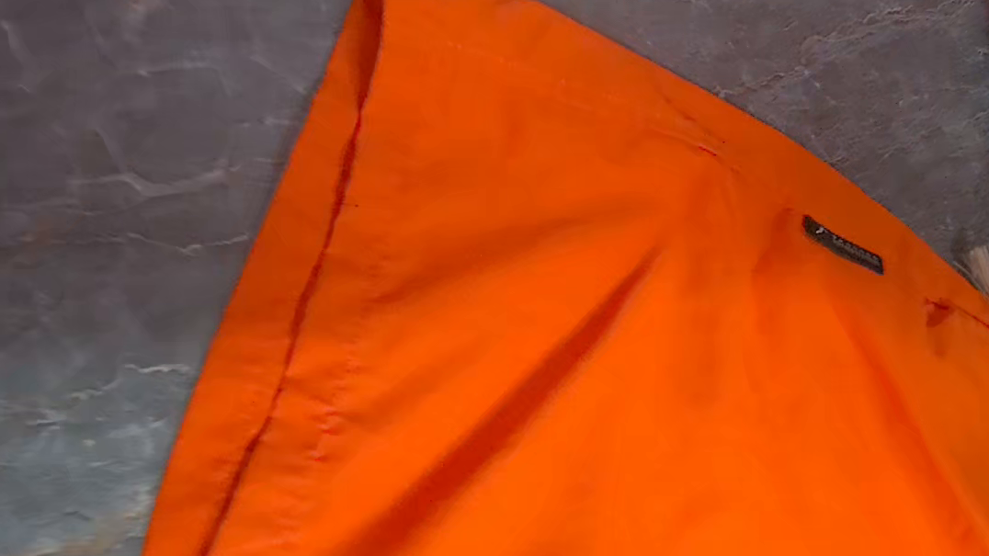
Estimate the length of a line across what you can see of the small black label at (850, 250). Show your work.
Physical size ~ 4.3 cm
Endpoints: (802, 223), (883, 269)
Size in the image = sqrt((883 - 802)**2 + (269 - 223)**2) = 93 px
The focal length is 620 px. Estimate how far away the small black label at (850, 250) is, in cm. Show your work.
Distance from the camera = focal length * physical size / size in the image = 620 * 4.3 / 93 = 28.7 cm
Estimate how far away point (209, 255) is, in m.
0.207
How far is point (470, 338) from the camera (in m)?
0.229
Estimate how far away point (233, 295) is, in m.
0.206
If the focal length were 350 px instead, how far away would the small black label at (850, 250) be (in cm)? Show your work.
Distance from the camera = focal length * physical size / size in the image = 350 * 4.3 / 93 = 16.2 cm
